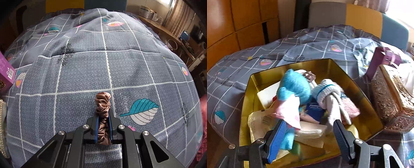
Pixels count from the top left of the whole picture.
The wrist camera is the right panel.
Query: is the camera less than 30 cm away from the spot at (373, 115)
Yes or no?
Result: Yes.
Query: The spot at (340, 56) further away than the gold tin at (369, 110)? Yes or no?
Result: Yes.
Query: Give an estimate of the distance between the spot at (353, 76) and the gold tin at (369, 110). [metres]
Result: My estimate is 0.169 m.
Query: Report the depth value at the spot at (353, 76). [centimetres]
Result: I'd estimate 33.9 cm.
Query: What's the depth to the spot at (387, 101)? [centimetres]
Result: Roughly 17.2 cm.
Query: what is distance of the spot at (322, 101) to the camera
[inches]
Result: It's 7.6 in away.
